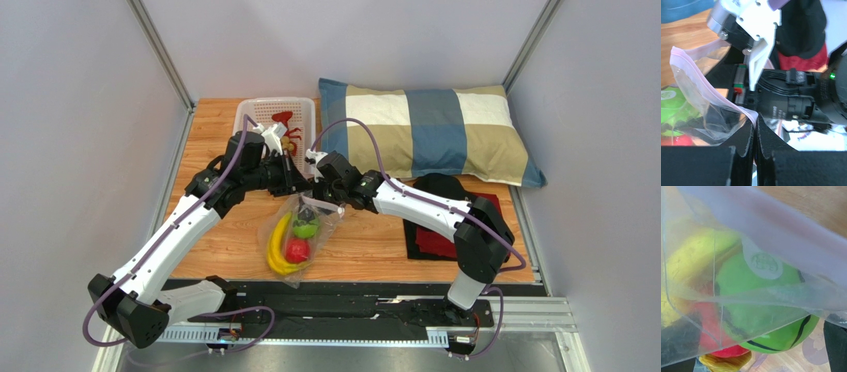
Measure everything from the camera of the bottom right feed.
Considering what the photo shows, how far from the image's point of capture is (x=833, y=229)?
236 millimetres

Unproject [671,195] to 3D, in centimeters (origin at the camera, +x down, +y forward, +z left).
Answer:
(-9.6, 30.0, 9.5)

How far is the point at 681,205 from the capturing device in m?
0.294

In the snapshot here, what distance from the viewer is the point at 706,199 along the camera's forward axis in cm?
27.8

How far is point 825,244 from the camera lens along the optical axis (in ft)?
0.768

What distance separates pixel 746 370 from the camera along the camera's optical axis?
1.022ft

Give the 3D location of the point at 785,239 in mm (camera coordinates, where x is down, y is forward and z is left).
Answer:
(-37, 241, -29)

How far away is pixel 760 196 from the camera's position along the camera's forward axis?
25.5 centimetres

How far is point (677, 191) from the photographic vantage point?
29.5 cm

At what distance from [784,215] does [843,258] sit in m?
0.068

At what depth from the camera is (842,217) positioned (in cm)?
23.1

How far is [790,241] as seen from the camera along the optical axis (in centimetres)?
24.0

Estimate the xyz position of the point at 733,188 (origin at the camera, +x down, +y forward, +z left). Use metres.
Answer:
(-0.093, 0.267, 0.021)
